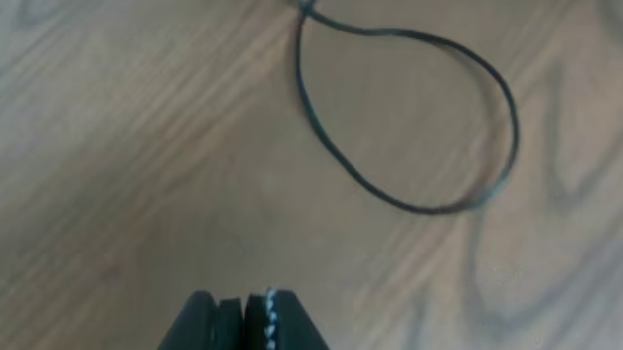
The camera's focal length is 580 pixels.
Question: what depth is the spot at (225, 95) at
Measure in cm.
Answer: 45.9cm.

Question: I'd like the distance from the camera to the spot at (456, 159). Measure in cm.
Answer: That's 41.9cm.

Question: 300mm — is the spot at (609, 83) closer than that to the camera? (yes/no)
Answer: No

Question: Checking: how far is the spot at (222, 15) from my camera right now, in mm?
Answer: Around 491mm.

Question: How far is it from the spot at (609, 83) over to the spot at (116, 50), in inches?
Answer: Straight line: 15.3in.

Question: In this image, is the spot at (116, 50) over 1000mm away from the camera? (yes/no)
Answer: No

